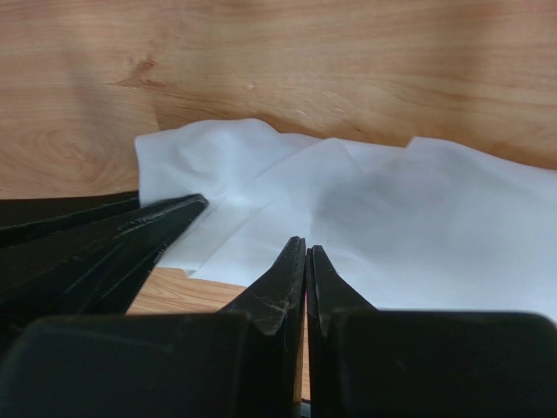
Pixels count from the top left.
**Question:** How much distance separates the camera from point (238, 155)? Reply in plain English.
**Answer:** About 15.3 centimeters from the camera.

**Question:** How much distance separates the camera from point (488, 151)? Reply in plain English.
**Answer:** About 12.0 centimeters from the camera.

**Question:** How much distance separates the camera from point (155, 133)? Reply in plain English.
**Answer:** About 16.3 centimeters from the camera.

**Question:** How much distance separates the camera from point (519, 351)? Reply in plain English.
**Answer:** About 3.0 centimeters from the camera.

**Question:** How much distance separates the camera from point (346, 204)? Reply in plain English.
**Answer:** About 15.3 centimeters from the camera.

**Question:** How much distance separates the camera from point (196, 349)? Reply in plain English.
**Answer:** About 3.3 centimeters from the camera.

